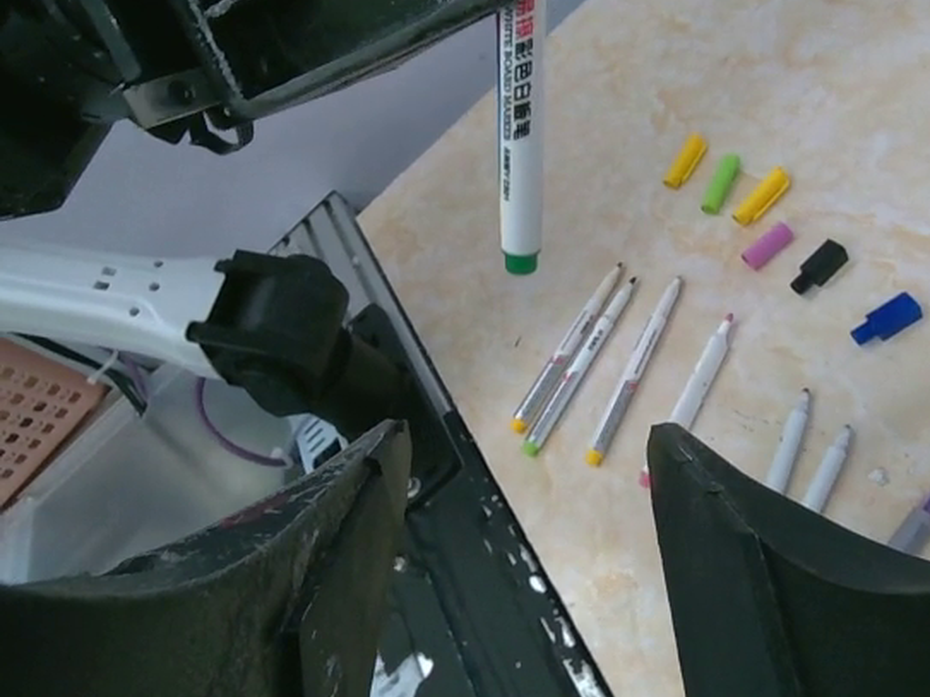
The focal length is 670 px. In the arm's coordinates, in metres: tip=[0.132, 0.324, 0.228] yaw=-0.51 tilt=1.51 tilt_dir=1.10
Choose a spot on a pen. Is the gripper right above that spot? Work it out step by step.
Pen: at (656, 324)
Going straight down, the gripper lands at: (773, 631)
Offset right in the image ≈ -0.032 m
Offset up in the image ≈ 0.178 m
Image right, in the arm's axes = (cos(yaw), sin(yaw)) = (cos(-0.51), sin(-0.51)) = (0.873, -0.488)
Image up, in the arm's axes = (-sin(yaw), cos(yaw)) = (0.488, 0.873)
Move = offset right × image right + offset up × image up = -0.032 × (0.873, -0.488) + 0.178 × (0.488, 0.873) = (0.059, 0.171) m
Target = tip + move = (0.132, 0.324) + (0.059, 0.171) = (0.191, 0.495) m
Distance to move = √(0.059² + 0.171²) = 0.181 m
Lined up (within 0.02 m)? 0.181 ≥ 0.02, so no
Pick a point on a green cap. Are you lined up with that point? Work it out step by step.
Green cap: at (519, 264)
Going straight down, the gripper lands at: (773, 631)
Offset right in the image ≈ 0.000 m
Offset up in the image ≈ 0.045 m
Image right, in the arm's axes = (cos(yaw), sin(yaw)) = (cos(-0.51), sin(-0.51)) = (0.873, -0.488)
Image up, in the arm's axes = (-sin(yaw), cos(yaw)) = (0.488, 0.873)
Move = offset right × image right + offset up × image up = 0.000 × (0.873, -0.488) + 0.045 × (0.488, 0.873) = (0.022, 0.039) m
Target = tip + move = (0.132, 0.324) + (0.022, 0.039) = (0.154, 0.363) m
Distance to move = √(0.022² + 0.039²) = 0.045 m
Lined up (within 0.02 m)? 0.045 ≥ 0.02, so no
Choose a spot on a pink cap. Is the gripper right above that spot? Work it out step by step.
Pink cap: at (771, 244)
Going straight down, the gripper lands at: (773, 631)
Offset right in the image ≈ 0.044 m
Offset up in the image ≈ 0.209 m
Image right, in the arm's axes = (cos(yaw), sin(yaw)) = (cos(-0.51), sin(-0.51)) = (0.873, -0.488)
Image up, in the arm's axes = (-sin(yaw), cos(yaw)) = (0.488, 0.873)
Move = offset right × image right + offset up × image up = 0.044 × (0.873, -0.488) + 0.209 × (0.488, 0.873) = (0.140, 0.161) m
Target = tip + move = (0.132, 0.324) + (0.140, 0.161) = (0.272, 0.485) m
Distance to move = √(0.140² + 0.161²) = 0.213 m
Lined up (within 0.02 m)? 0.213 ≥ 0.02, so no
